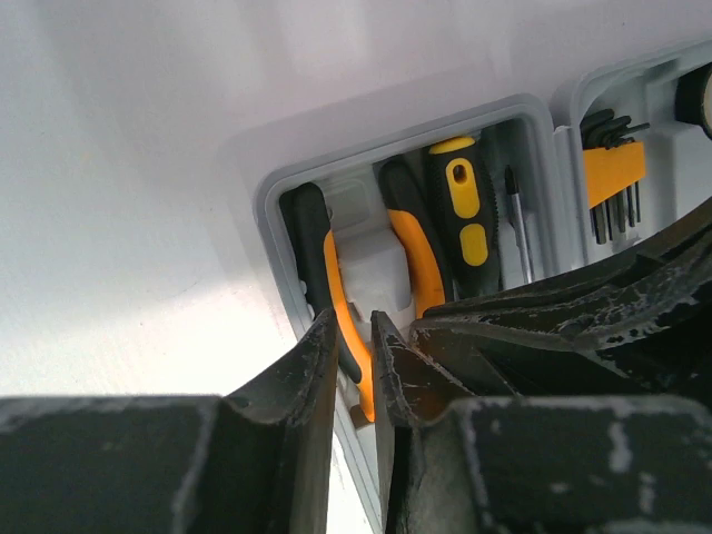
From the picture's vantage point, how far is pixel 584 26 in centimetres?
18.6

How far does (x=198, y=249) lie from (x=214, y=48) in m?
0.075

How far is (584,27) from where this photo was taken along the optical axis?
0.186m

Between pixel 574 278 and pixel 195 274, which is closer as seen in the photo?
pixel 574 278

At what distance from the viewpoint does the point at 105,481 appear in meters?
0.030

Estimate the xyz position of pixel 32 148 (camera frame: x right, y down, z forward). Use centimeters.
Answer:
(-11.3, -4.1, 14.9)

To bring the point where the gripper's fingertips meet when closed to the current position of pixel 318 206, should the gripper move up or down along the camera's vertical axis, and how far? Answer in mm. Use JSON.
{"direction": "up", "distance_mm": 41}

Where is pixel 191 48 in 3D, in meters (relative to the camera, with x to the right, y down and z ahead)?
(-0.060, -0.078, 0.153)

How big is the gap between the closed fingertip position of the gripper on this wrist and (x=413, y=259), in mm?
41

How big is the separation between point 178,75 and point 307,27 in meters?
0.050

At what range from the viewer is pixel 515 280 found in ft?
0.630

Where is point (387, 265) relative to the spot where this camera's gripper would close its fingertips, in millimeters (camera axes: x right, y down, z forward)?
(14, -20, 24)

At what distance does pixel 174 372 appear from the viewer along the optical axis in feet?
0.598

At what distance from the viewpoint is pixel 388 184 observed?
0.166 metres

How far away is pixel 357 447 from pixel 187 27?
0.181 metres

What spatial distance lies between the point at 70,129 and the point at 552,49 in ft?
0.635

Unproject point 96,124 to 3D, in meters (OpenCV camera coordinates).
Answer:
(-0.093, -0.051, 0.151)

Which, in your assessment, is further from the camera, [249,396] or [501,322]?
[501,322]

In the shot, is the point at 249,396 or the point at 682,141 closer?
the point at 249,396

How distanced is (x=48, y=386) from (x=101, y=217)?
7.3 centimetres

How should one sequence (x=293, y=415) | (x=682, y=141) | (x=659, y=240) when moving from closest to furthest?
(x=293, y=415) < (x=659, y=240) < (x=682, y=141)

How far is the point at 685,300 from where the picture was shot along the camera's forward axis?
7.2 centimetres

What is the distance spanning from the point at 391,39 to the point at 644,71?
115 mm

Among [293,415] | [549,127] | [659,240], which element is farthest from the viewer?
[549,127]

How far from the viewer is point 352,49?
16.6 centimetres

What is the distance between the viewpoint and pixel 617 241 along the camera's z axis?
0.208 m

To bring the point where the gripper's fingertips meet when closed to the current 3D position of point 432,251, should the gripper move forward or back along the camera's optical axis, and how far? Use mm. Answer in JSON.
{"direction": "forward", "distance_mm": 24}
